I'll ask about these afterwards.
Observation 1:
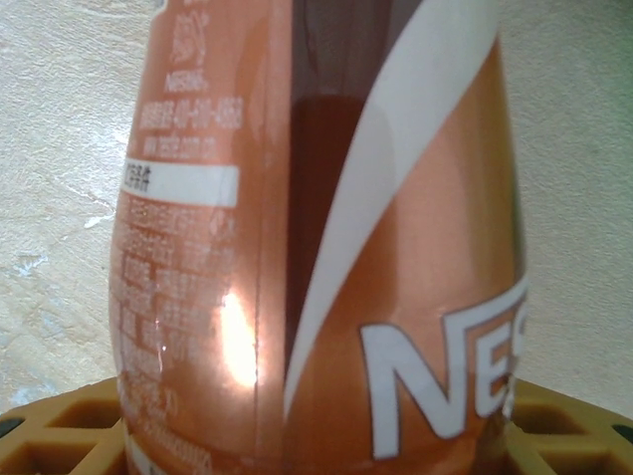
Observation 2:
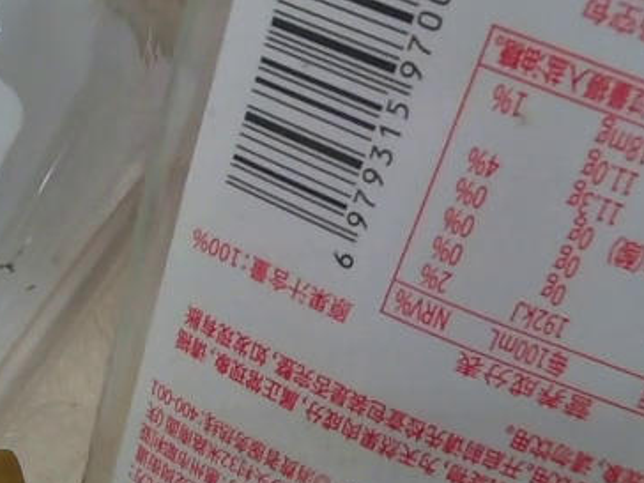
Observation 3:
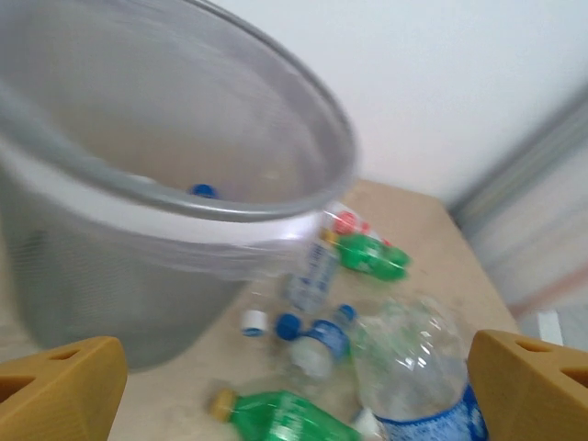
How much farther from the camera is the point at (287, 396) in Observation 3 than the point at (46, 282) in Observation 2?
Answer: 24.2 cm
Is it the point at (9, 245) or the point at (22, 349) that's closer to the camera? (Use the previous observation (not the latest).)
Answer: the point at (9, 245)
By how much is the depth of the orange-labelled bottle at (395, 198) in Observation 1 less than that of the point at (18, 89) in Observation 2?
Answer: 2.6 cm
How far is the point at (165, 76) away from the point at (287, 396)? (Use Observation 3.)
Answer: 35.1 cm
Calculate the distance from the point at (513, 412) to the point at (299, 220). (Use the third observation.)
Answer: 14.7 cm
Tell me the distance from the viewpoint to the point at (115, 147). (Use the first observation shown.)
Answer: 8.9 cm
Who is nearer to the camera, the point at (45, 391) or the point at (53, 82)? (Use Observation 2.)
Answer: the point at (53, 82)
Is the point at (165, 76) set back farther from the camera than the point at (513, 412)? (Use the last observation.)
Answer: yes
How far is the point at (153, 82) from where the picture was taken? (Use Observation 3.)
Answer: 35.6 cm
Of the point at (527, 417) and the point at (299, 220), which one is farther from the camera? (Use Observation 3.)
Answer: the point at (299, 220)
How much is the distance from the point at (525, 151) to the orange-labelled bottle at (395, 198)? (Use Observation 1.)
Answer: 4.8 cm
